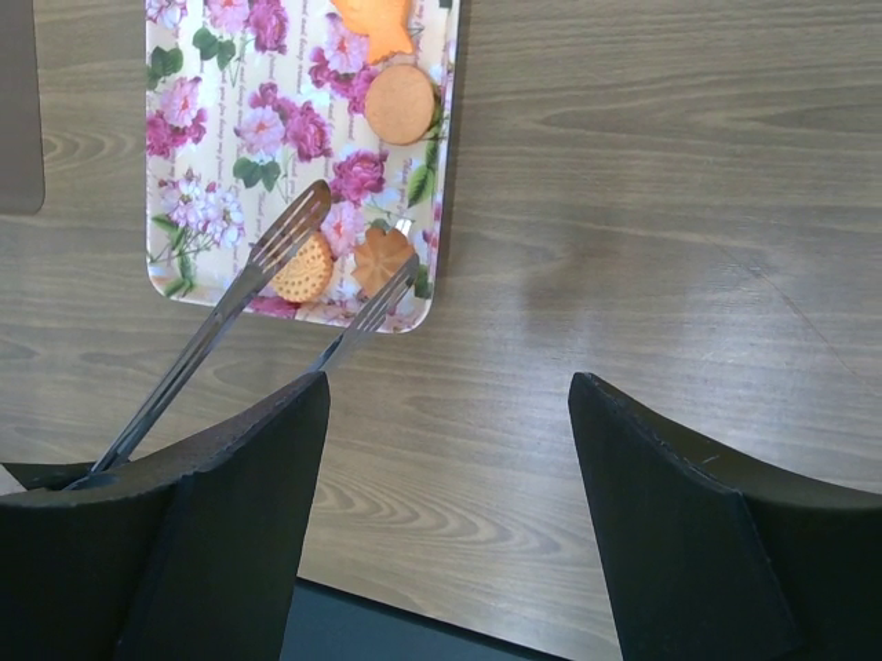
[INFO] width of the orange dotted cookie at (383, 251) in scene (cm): 2.7
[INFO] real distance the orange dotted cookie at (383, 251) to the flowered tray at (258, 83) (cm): 13.9
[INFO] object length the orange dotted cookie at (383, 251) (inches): 1.5
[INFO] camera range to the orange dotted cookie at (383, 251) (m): 0.313
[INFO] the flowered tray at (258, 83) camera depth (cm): 33.7
